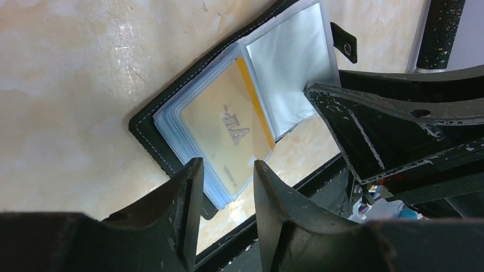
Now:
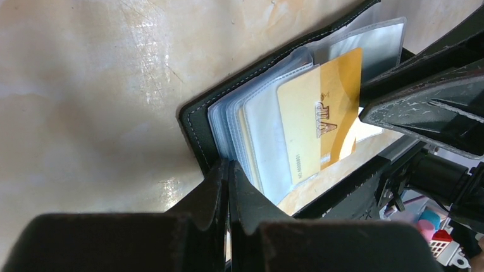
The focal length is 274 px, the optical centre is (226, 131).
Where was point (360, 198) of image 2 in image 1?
[331, 194]
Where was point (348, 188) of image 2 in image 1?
[317, 183]
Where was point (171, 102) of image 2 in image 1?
[136, 98]
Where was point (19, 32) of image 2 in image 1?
[4, 40]
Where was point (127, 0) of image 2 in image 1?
[92, 14]
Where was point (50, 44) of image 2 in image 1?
[29, 49]
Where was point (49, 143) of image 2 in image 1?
[29, 132]
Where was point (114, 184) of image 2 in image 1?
[88, 171]
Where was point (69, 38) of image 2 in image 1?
[45, 45]
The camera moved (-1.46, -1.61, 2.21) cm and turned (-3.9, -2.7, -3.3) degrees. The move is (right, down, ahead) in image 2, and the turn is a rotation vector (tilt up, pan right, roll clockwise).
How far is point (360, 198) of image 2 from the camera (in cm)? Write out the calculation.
Same point in image 1: (331, 194)
Lens distortion: small
Without the rotation = (331, 194) rotated by (3.9, 2.7, 3.3) degrees = (341, 182)
Disparity in x = 341 - 360 = -19 px
Pixels from centre = 341 - 226 = 115 px
Depth = (focal length · move right - pixels from centre · move ahead) / disparity = (274 · (-1.46) - 115 · 2.21) / (-19) = (-400.04 - 254.15) / (-19) = -654.19 / (-19) = 34.4 cm
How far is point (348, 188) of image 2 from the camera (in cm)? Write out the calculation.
Same point in image 1: (317, 183)
Lens distortion: small
Without the rotation = (317, 183) rotated by (3.9, 2.7, 3.3) degrees = (328, 170)
Disparity in x = 328 - 348 = -20 px
Pixels from centre = 328 - 226 = 102 px
Depth = (focal length · move right - pixels from centre · move ahead) / disparity = (274 · (-1.46) - 102 · 2.21) / (-20) = (-400.04 - 225.42) / (-20) = -625.46 / (-20) = 31.3 cm
